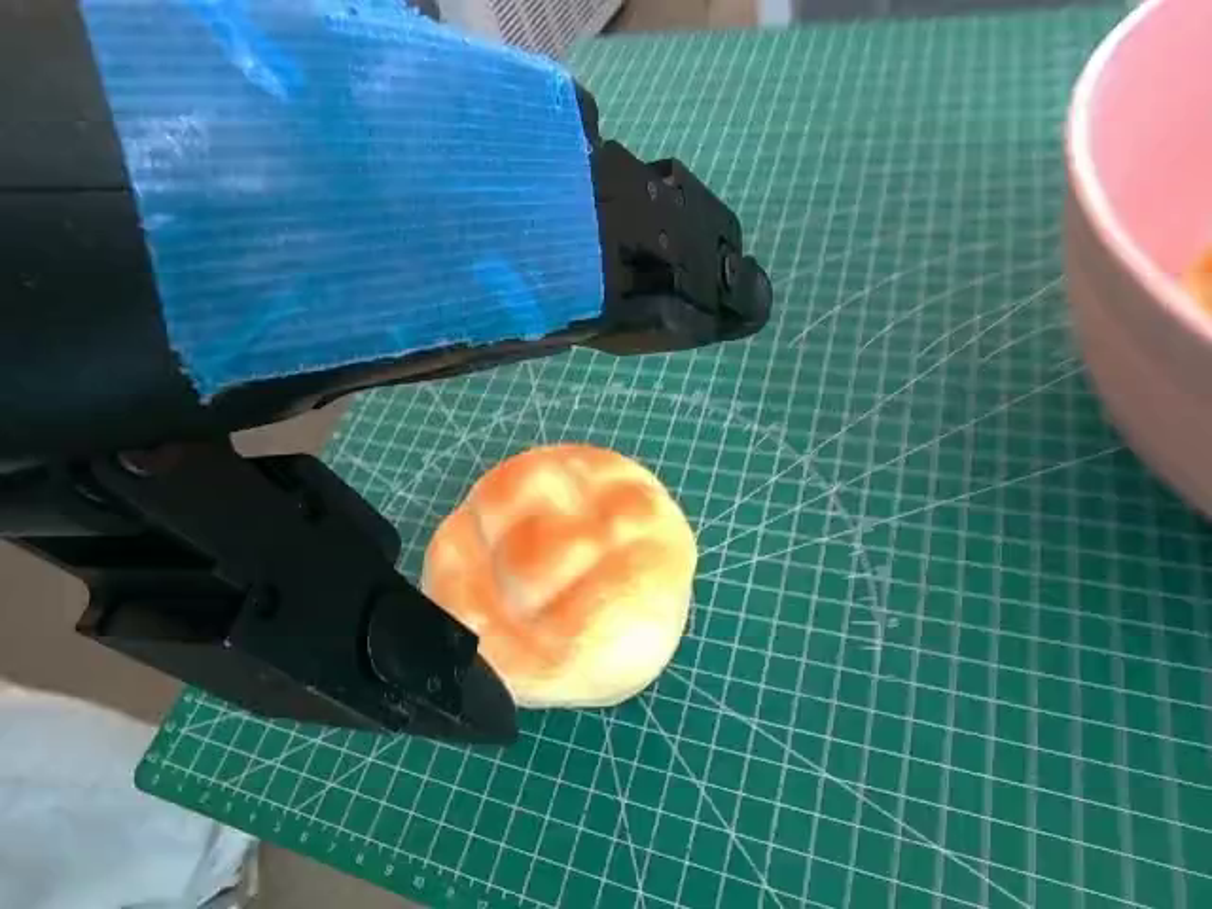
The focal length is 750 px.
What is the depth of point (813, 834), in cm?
18.5
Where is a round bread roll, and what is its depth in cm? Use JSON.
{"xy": [561, 574], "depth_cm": 19.0}
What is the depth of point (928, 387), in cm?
25.0
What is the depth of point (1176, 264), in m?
0.219
